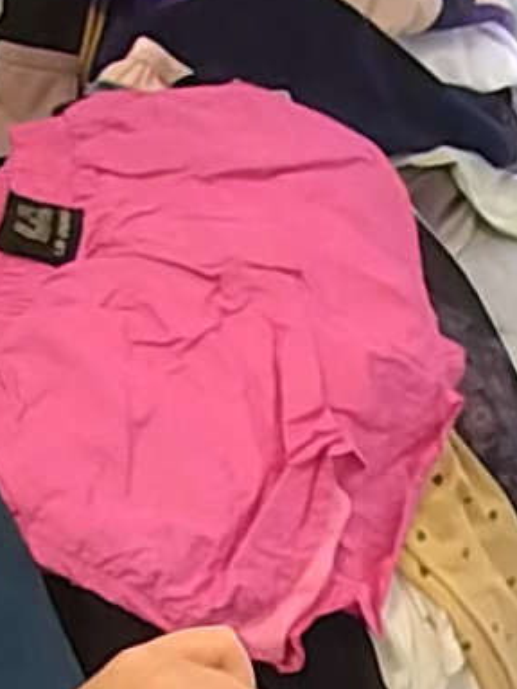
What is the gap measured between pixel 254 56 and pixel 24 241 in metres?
0.479

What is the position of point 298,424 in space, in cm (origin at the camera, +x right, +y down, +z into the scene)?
(2.6, 5.2, 67.3)

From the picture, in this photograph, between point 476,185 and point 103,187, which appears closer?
point 103,187

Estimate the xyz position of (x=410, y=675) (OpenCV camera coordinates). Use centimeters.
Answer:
(10.4, 22.7, 70.8)

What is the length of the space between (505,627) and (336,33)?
2.115ft

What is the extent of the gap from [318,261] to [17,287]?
21.6cm

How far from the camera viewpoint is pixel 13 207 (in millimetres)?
716

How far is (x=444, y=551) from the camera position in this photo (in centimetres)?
73.9

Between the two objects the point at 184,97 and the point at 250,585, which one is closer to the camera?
the point at 250,585

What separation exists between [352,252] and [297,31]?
41.5cm

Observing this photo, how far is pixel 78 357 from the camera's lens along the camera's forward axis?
63.8 cm

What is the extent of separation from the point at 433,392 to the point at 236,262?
16.5 centimetres

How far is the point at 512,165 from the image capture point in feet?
4.189

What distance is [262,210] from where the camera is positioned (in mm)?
768

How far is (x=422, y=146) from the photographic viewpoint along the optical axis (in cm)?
118.7

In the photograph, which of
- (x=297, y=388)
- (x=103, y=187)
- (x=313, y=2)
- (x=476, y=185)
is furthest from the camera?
(x=476, y=185)

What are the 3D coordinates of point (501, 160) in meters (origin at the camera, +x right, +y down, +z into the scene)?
(0.285, -0.216, 1.230)

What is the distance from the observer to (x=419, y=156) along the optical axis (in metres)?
1.181

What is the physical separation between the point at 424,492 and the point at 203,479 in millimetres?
187

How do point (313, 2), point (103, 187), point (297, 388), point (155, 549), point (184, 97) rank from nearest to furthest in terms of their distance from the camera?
1. point (155, 549)
2. point (297, 388)
3. point (103, 187)
4. point (184, 97)
5. point (313, 2)

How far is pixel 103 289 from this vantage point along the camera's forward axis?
26.57 inches

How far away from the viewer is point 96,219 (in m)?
0.728

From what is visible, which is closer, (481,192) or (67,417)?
(67,417)
